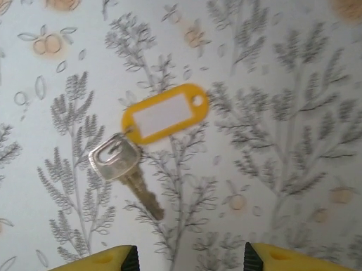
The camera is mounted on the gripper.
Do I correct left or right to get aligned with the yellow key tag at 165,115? left
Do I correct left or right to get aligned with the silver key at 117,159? left
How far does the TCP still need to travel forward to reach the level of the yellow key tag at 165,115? approximately 0.075 m
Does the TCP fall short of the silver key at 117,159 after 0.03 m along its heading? yes
